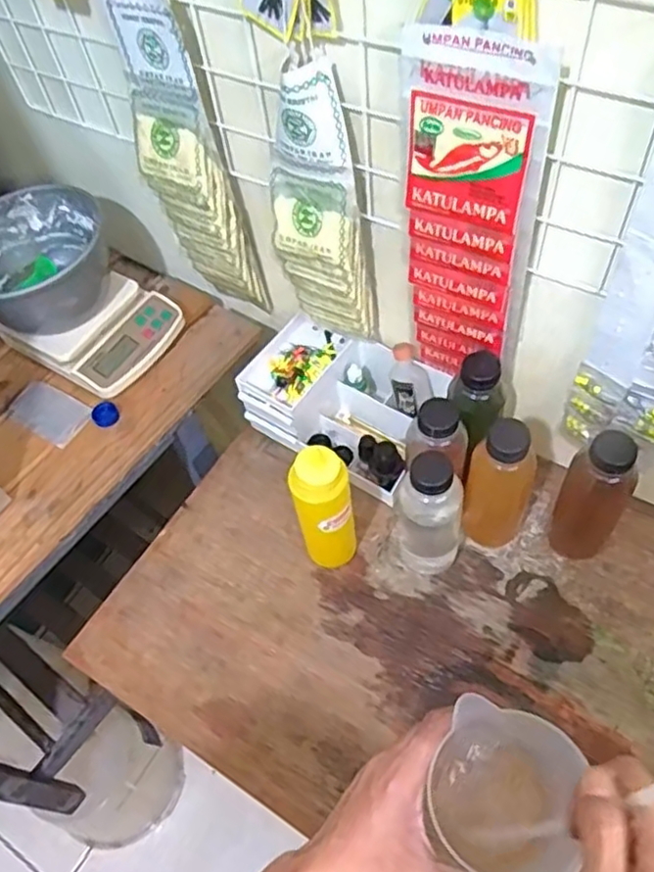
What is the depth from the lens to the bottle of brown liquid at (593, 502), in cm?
70.1
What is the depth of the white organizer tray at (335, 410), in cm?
85.6
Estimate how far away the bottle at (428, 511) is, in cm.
70.9
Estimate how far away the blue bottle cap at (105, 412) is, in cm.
83.2
